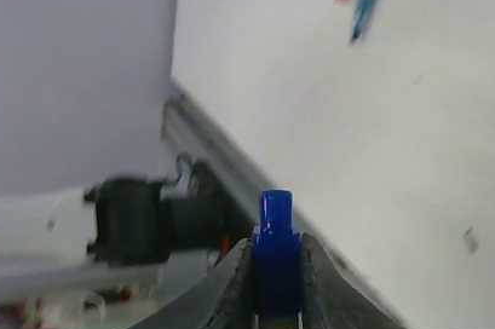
The estimate for the length of the small blue plastic cap at (276, 200) is 0.013 meters.
